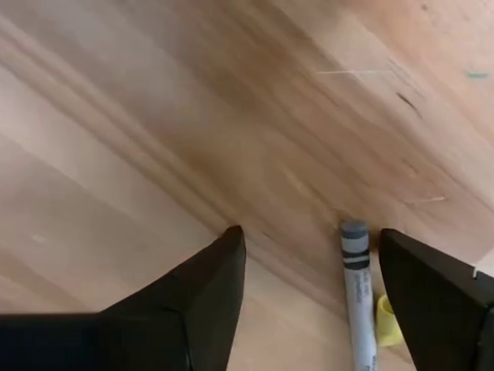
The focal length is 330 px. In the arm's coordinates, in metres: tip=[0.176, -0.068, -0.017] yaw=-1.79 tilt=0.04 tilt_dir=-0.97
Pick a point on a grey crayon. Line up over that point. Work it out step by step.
Grey crayon: pixel (357, 294)
Where the gripper would land: (317, 241)
Error right in the picture ~ 0.014 m
Error up in the picture ~ -0.016 m
Picture right, in the arm's axes = (cos(yaw), sin(yaw)) = (cos(-1.79), sin(-1.79)) = (-0.217, -0.976)
Picture up, in the arm's axes = (-sin(yaw), cos(yaw)) = (0.976, -0.217)
Move = error right * picture right + error up * picture up = 0.014 * (-0.217, -0.976) + (-0.016) * (0.976, -0.217) = (-0.019, -0.010) m
New position = tip + move = (0.176, -0.068) + (-0.019, -0.010) = (0.157, -0.078) m
Distance to move = sqrt((-0.019)**2 + (-0.010)**2) = 0.021 m
Lined up already (within 0.02 m)? 0.021 >= 0.02, so no
